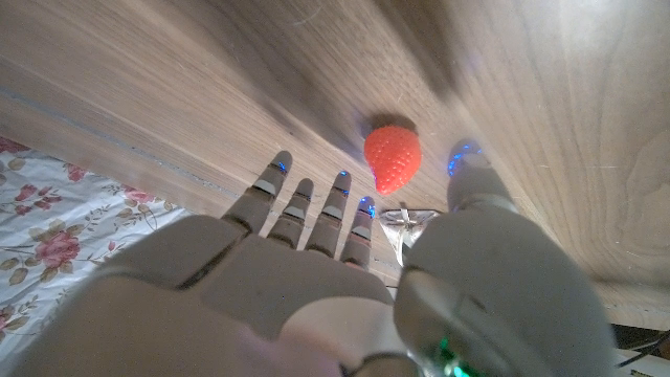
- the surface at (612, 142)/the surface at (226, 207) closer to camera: the surface at (612, 142)
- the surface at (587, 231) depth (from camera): 23.8 cm
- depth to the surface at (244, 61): 15.3 cm
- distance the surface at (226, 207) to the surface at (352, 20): 43.7 cm
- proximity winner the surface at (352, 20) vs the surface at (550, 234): the surface at (352, 20)
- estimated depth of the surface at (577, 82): 11.8 cm
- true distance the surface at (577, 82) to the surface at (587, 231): 19.9 cm
